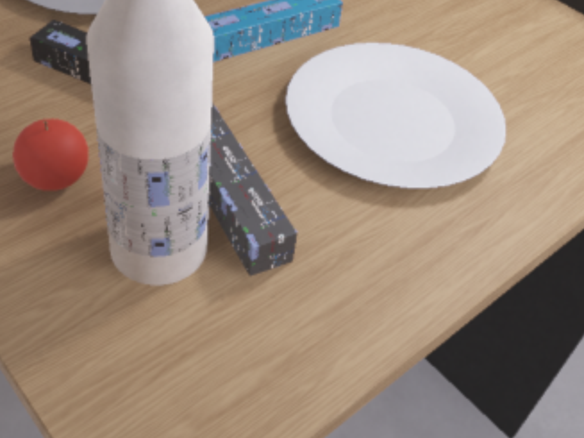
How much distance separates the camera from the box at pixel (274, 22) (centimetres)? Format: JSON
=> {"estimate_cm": 88.3}
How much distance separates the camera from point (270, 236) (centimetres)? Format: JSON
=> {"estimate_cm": 65.4}
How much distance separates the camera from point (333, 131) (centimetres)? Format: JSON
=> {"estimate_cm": 80.7}
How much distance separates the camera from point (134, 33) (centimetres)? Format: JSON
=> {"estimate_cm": 47.5}
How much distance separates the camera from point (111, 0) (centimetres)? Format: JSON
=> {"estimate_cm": 47.9}
